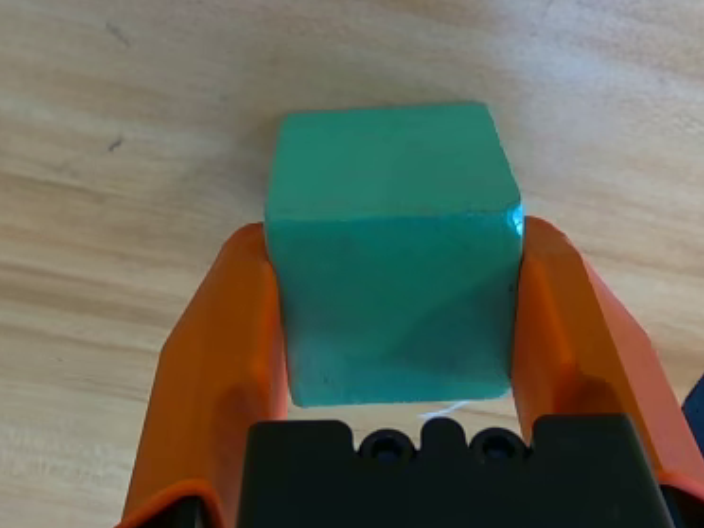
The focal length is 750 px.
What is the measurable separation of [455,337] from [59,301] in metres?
0.097

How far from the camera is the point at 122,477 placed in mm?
214

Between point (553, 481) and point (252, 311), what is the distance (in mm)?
55

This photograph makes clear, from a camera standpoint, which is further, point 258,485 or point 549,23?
point 549,23

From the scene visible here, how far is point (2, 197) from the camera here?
16.0 cm

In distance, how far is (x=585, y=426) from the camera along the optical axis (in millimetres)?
84

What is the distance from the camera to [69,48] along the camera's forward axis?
14.0 centimetres

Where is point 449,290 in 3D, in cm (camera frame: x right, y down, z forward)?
(1.7, 0.4, 12.9)

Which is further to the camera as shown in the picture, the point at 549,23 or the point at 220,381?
the point at 549,23

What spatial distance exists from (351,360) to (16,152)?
8.2cm

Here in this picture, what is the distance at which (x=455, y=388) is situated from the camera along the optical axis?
5.64 inches

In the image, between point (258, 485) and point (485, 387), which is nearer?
point (258, 485)

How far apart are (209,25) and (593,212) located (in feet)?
0.293

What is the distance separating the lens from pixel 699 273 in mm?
170

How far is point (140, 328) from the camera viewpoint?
0.181 m

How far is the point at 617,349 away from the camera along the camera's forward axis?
0.106 m

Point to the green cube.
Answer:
(396, 254)

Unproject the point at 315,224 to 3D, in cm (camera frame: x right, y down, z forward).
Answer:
(-0.6, -0.7, 12.2)
